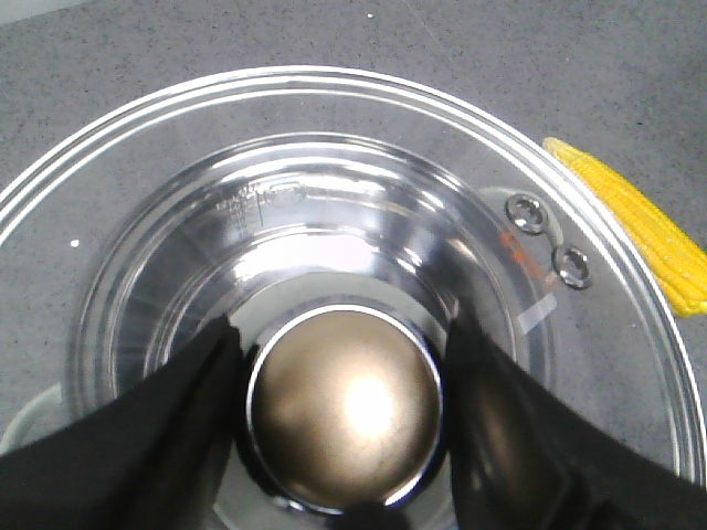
The spot at pixel column 583, row 102 is more remote from the camera than the spot at pixel column 502, row 281 by 0.348m.
The camera's distance to the spot at pixel column 479, row 315 comes out to 0.182m.
The estimated depth of the spot at pixel column 150, row 252 from the camera is 0.175m.
The distance from the spot at pixel column 502, row 281 to the spot at pixel column 479, row 315 is 0.014m.
Of the spot at pixel column 409, row 431 and the spot at pixel column 124, row 75, the more distant from the viewpoint is the spot at pixel column 124, row 75.
Measured point to point, the spot at pixel column 409, row 431 and the spot at pixel column 124, row 75 are 0.495m apart.
